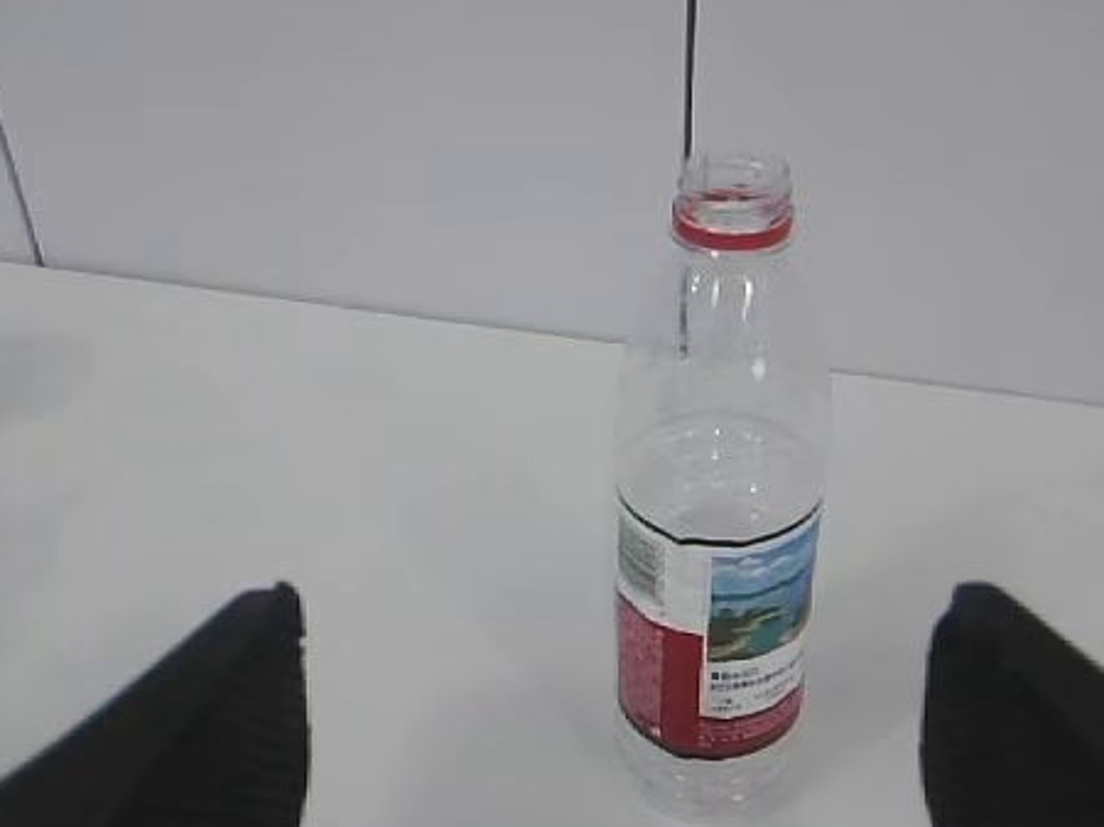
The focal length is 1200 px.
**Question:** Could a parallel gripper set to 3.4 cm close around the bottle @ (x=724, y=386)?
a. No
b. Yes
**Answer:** a. No

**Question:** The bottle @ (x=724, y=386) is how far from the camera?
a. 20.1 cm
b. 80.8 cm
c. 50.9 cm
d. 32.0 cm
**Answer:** d. 32.0 cm

